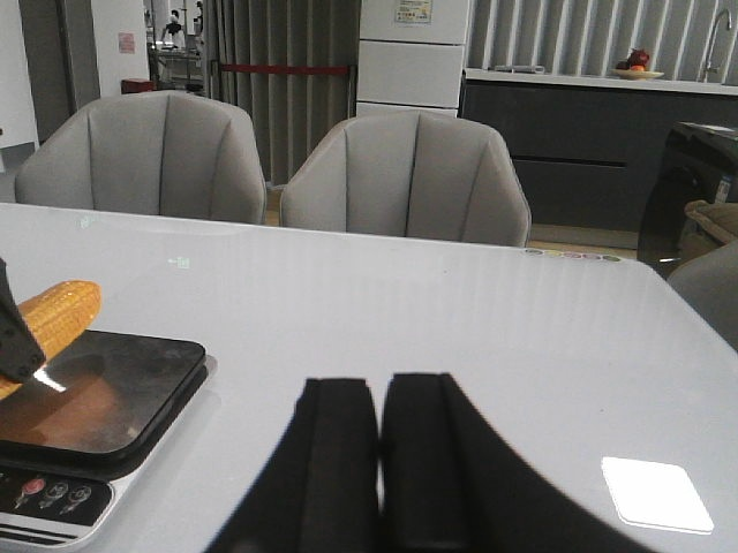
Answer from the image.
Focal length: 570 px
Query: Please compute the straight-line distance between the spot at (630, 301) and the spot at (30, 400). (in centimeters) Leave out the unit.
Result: 63.3
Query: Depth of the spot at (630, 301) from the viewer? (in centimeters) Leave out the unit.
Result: 69.8
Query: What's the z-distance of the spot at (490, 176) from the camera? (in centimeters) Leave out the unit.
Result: 107.4
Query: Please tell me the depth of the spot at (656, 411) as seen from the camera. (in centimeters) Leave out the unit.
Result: 48.2
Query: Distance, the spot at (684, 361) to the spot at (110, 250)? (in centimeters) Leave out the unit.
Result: 70.1
